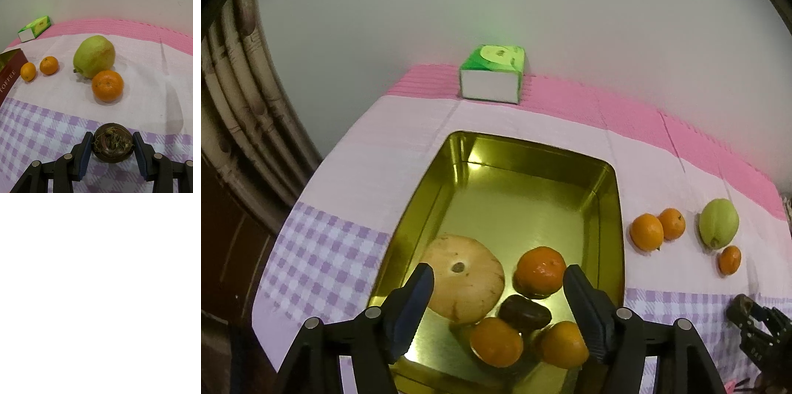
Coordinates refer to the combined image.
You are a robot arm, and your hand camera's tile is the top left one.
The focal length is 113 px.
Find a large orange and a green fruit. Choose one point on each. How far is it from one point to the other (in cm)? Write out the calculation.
Large orange: at (107, 86), depth ≈ 13.2 cm
Green fruit: at (95, 56), depth ≈ 13.6 cm
Offset across the image ≈ 4.5 cm
Depth offset = 13.6 - 13.2 = 0.4 cm
Distance = √(offset across the image² + depth offset²) = √(4.5² + 0.4²) = 4.5 cm
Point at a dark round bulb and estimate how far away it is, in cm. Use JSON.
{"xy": [113, 143], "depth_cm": 9.8}
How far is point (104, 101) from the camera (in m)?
0.155
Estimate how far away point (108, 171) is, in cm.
11.0
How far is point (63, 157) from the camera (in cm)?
7.4
